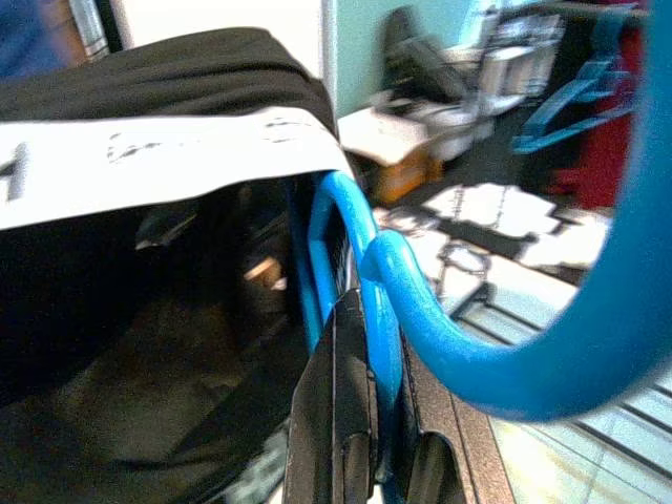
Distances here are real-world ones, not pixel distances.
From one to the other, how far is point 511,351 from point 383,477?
0.032 meters

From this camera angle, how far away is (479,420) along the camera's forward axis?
64mm

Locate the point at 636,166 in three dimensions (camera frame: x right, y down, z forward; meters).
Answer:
(0.038, -0.010, 0.053)

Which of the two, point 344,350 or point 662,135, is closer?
point 662,135

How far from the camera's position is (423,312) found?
0.062 metres

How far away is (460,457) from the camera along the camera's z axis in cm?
6.1

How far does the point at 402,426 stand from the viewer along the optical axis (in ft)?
0.224

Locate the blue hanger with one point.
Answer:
(370,298)

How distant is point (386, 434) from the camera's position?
0.231 feet

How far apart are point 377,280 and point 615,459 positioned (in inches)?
42.81

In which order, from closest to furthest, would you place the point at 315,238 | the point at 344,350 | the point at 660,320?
the point at 660,320
the point at 344,350
the point at 315,238

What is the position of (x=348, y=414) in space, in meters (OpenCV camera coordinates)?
(0.002, 0.026, 0.065)

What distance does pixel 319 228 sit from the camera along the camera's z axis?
5.27 inches

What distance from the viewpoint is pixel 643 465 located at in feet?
2.879

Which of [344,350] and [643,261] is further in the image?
[344,350]

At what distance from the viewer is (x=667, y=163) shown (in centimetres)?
5.2

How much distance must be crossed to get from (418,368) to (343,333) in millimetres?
15

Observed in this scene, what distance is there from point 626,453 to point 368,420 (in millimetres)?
1103
